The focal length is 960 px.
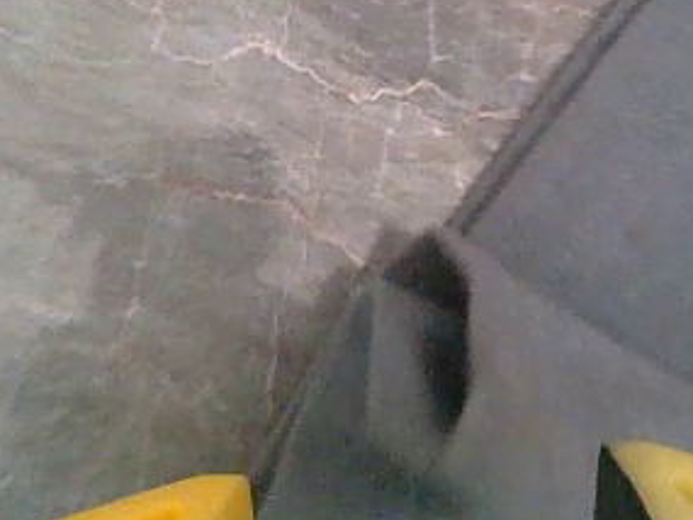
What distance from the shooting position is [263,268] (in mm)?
150

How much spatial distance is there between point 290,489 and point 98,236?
0.159ft

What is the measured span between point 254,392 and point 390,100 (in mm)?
50

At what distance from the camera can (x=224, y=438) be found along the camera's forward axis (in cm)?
15.1

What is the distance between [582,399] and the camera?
0.154 m

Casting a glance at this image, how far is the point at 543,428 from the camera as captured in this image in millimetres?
154

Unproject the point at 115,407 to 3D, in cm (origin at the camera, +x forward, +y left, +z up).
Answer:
(14.8, 3.4, -2.1)

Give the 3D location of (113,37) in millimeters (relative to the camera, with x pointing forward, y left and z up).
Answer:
(145, 35, 34)

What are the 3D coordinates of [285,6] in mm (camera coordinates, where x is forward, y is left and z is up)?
(148, 10, 40)

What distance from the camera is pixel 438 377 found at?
0.155 meters

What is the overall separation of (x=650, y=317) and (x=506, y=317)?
28 mm

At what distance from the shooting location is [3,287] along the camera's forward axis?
144mm

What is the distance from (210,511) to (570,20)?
0.349ft

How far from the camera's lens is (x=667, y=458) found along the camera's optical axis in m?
0.088

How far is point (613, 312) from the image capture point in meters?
0.160

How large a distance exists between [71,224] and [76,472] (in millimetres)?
36

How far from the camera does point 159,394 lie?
0.488ft

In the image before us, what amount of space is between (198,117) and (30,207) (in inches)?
1.09
